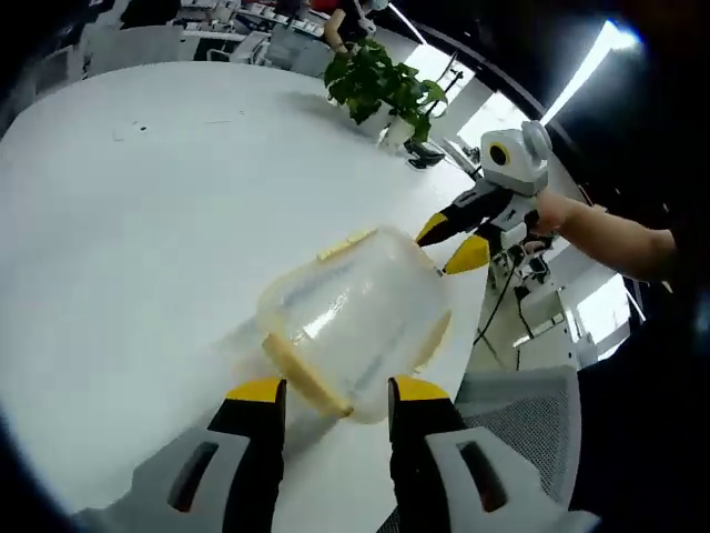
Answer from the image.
From the viewpoint, the point at [510, 176] is farther than the point at [327, 420] by approximately 2.9 cm.
From the viewpoint, the point at [230, 312] is farther than the yellow latches seen at [302, 372] by approximately 6.0 cm.
From the viewpoint, the point at [330, 168] is farther than the point at [546, 220] by approximately 18.8 cm.
From the viewpoint, the point at [473, 241] is farther than the point at [200, 314] by approximately 3.7 cm.
The vector from the point at [546, 220] to the yellow latches seen at [302, 372] has a length of 30.1 cm.
The point at [510, 176] and the point at [330, 168] sit about 29.8 cm from each other.
Measured in 3D, the distance from the point at [200, 314] to the point at [230, 312] is 2.7 cm.
A string stretched from the point at [327, 420] to the point at [473, 241] would measure 20.5 cm.
